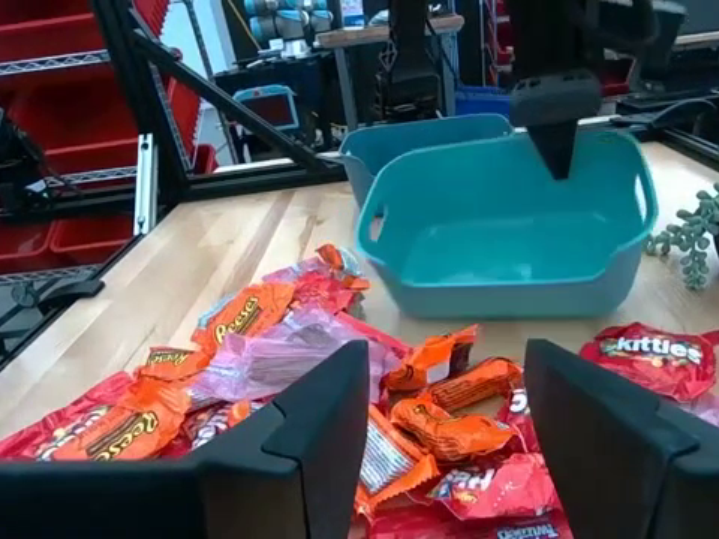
- Would a robot that believes the candy @ 665,360 is further right than the orange wrapper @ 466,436 in this view be mistaken?
= no
- If you numbered the orange wrapper and the candy @ 665,360 from left to right, which would get number 1: the candy @ 665,360 or the orange wrapper?
= the orange wrapper
